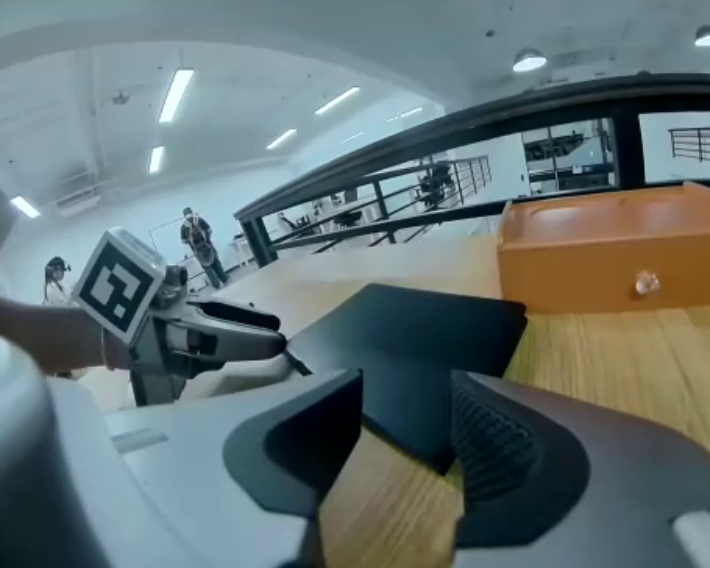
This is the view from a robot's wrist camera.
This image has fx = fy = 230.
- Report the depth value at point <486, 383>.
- 7.6 centimetres
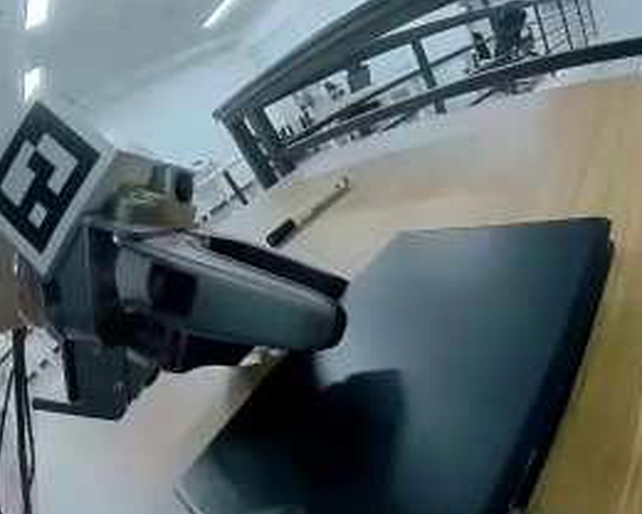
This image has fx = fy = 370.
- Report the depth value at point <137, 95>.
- 577.9 centimetres
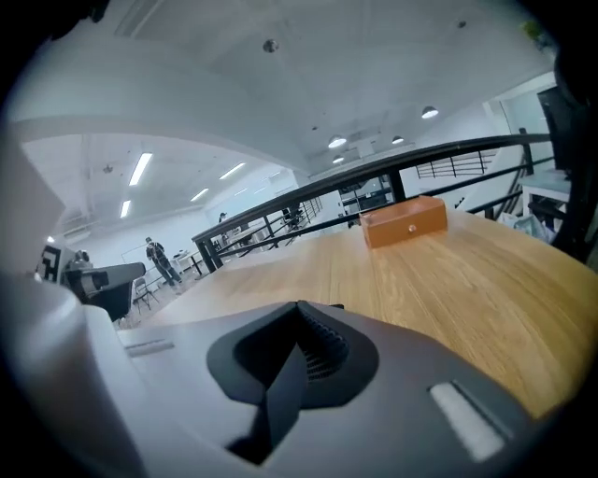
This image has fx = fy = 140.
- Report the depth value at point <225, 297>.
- 41.1 centimetres
